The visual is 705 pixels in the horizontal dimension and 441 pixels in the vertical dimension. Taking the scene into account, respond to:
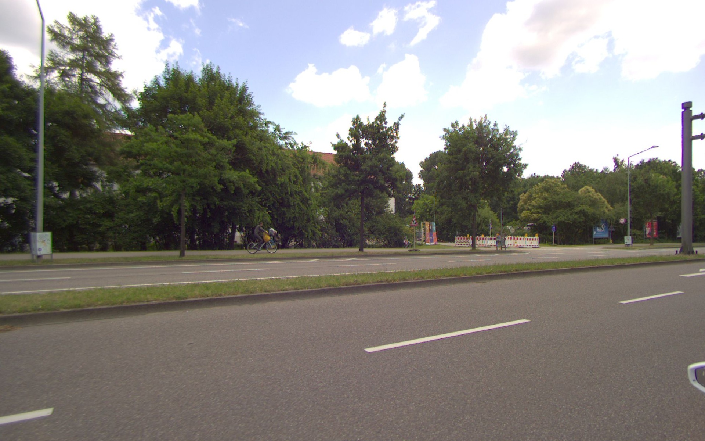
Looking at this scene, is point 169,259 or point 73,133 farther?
point 73,133

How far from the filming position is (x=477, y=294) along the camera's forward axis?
7.50 metres

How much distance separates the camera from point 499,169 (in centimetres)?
2608

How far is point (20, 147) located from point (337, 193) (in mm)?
16112

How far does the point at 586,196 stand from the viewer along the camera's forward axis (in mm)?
48317

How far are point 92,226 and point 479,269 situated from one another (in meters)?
23.9

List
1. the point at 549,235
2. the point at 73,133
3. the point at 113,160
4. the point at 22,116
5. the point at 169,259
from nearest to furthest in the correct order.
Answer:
the point at 169,259, the point at 22,116, the point at 73,133, the point at 113,160, the point at 549,235

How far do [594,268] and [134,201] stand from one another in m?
25.3

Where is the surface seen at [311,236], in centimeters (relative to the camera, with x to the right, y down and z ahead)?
(-359, 102, 2955)

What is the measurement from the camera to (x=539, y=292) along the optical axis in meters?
7.84

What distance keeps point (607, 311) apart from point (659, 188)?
46.3 m

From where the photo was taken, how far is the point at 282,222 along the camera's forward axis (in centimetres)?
2738

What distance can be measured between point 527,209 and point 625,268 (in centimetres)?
4097

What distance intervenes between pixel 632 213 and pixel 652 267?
50.6 meters

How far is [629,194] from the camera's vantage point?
142 feet

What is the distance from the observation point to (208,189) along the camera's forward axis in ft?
76.4

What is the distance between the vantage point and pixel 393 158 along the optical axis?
73.2 feet

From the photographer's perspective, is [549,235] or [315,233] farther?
[549,235]

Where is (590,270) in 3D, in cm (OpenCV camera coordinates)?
(756, 147, 1161)

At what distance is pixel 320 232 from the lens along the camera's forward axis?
1216 inches

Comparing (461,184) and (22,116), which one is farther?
(461,184)

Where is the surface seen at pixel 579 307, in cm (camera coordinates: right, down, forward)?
(402, 145, 648)

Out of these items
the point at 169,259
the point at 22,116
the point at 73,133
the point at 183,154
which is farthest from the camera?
the point at 73,133
